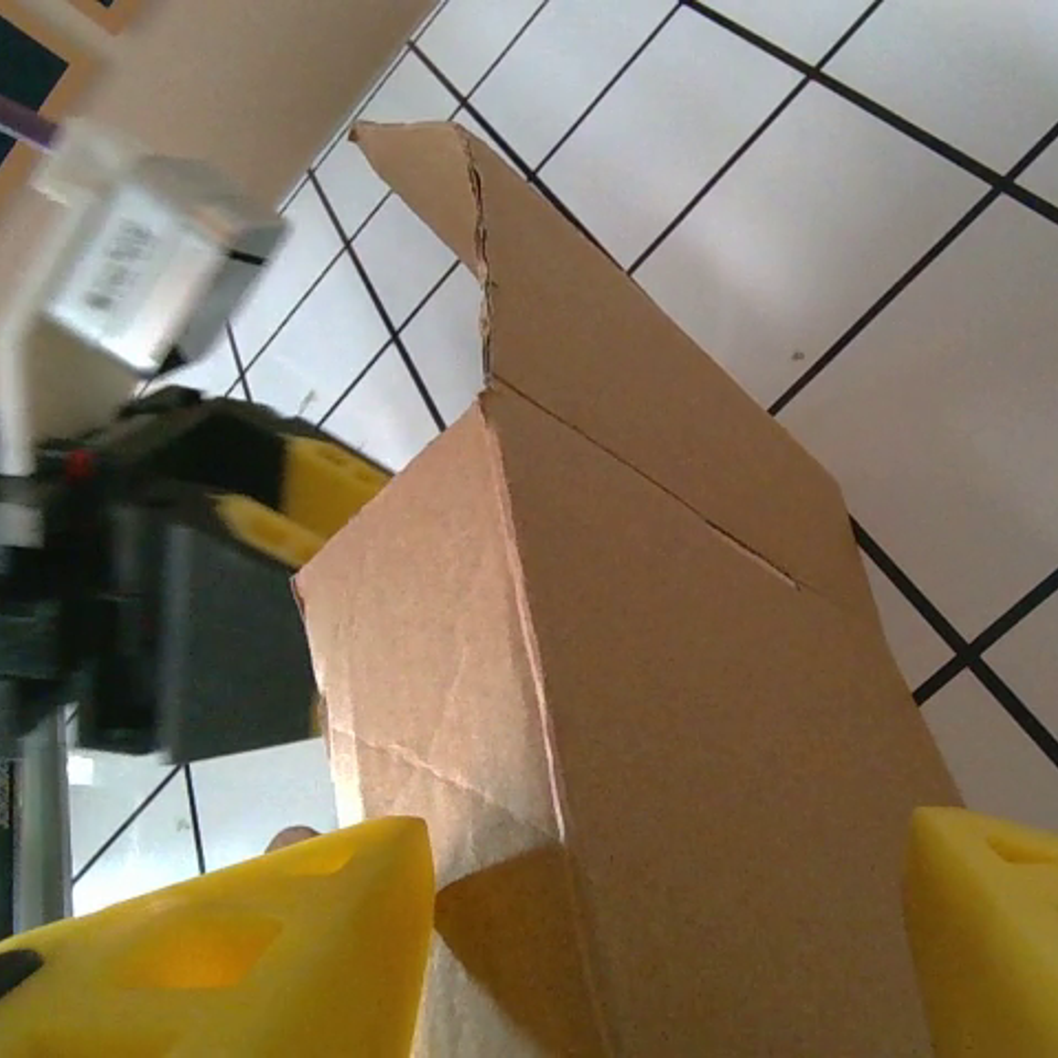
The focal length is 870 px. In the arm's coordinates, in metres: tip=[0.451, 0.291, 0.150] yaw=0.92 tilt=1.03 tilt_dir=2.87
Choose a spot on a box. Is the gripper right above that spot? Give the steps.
Box: at (600, 655)
Where the gripper would land: (666, 859)
Error right in the picture ≈ -0.007 m
Error up in the picture ≈ 0.024 m
Picture right, in the arm's axes = (cos(yaw), sin(yaw)) = (cos(0.92), sin(0.92)) = (0.606, 0.796)
Picture up, in the arm's axes = (-sin(yaw), cos(yaw)) = (-0.796, 0.606)
Move = error right · picture right + error up · picture up = -0.007 · (0.606, 0.796) + 0.024 · (-0.796, 0.606) = (-0.023, 0.009) m
New position = tip + move = (0.451, 0.291) + (-0.023, 0.009) = (0.428, 0.300) m
Distance to move = √((-0.023)² + 0.009²) = 0.025 m
Lined up (within 0.02 m)? 0.025 ≥ 0.02, so no
